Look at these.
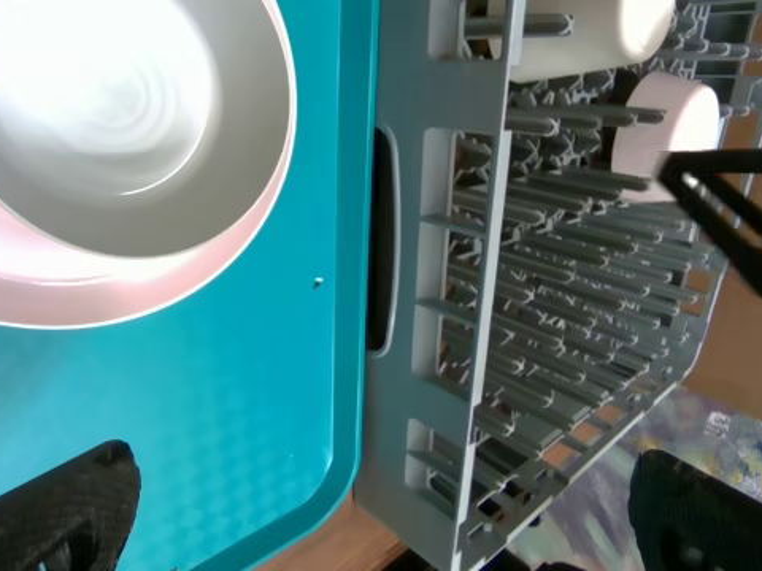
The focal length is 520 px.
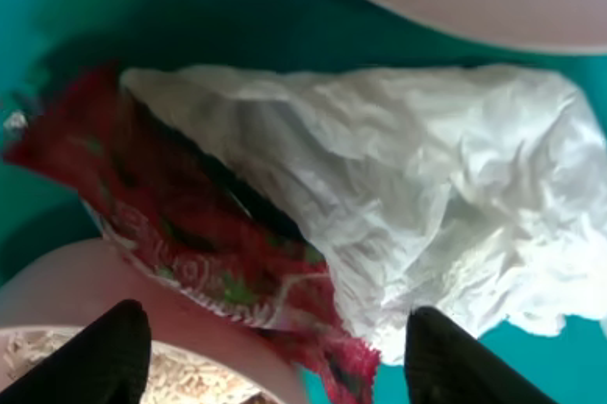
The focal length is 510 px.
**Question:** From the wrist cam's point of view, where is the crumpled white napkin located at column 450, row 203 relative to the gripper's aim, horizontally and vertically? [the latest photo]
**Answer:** 4.4 centimetres right, 0.3 centimetres up

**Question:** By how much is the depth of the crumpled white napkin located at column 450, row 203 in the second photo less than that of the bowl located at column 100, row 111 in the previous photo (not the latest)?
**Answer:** 8.4 centimetres

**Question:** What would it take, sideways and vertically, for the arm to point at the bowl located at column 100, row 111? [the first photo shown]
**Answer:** 11.8 centimetres left, 4.4 centimetres up

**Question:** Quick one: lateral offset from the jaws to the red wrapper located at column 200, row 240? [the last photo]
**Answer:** 1.8 centimetres left

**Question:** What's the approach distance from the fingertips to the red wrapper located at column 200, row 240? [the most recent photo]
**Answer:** 2.7 centimetres

